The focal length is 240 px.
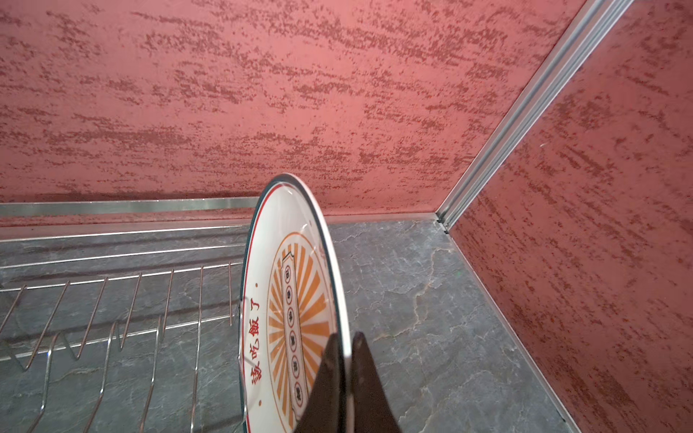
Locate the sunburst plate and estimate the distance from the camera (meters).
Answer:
(292, 300), 0.156 meters

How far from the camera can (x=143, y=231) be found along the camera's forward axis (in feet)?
1.069

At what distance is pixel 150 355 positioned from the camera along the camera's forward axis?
0.245m

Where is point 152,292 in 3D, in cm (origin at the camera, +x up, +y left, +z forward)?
(-8.7, 22.1, 28.2)

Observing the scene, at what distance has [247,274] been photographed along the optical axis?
8.32 inches

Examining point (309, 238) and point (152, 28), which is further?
point (152, 28)

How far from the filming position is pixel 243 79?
0.843 feet

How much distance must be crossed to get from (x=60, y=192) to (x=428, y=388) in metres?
0.495

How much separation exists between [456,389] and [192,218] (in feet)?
1.372

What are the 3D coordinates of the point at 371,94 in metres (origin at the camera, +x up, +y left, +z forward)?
(0.141, -0.038, 0.313)

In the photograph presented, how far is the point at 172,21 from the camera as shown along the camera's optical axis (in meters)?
0.210

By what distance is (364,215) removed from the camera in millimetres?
472

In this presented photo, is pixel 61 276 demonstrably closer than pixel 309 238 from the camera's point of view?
No

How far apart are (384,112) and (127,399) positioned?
40.1cm

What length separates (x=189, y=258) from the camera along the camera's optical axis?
0.320m

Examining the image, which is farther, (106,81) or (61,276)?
(61,276)

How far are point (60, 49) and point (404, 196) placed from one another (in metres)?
0.474

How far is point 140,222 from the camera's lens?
33.5 centimetres
